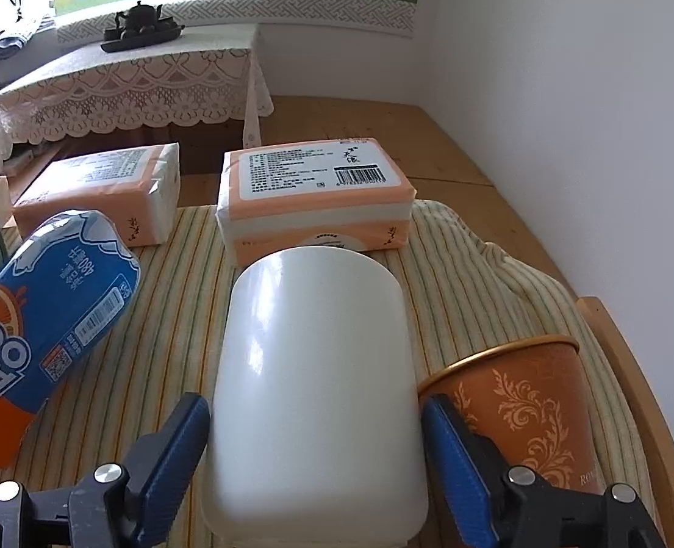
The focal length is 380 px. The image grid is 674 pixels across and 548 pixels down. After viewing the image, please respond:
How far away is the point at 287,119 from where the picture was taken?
4.089ft

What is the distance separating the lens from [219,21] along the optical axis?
3.833ft

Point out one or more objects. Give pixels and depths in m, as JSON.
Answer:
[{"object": "orange patterned cup", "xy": [526, 426], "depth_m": 0.098}, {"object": "white cup", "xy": [315, 414], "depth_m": 0.090}, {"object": "striped cloth", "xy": [165, 304], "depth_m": 0.199}]

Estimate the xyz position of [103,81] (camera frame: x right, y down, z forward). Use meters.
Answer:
(-0.529, -0.462, 0.667)

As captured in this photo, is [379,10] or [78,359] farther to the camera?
[379,10]

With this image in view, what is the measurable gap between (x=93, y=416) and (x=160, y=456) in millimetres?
104

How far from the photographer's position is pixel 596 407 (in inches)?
7.56

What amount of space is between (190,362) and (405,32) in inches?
62.58

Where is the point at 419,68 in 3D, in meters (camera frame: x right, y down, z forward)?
(0.366, -0.894, 1.430)

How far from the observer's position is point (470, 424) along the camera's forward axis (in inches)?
4.17

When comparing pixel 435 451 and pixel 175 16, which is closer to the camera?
pixel 435 451

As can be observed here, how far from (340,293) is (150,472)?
0.078 meters

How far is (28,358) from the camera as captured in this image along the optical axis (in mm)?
112

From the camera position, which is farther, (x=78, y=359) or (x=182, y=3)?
(x=182, y=3)

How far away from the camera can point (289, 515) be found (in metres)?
0.075

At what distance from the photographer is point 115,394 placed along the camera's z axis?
0.504 ft

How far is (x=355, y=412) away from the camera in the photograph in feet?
0.303

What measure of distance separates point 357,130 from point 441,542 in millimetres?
1269
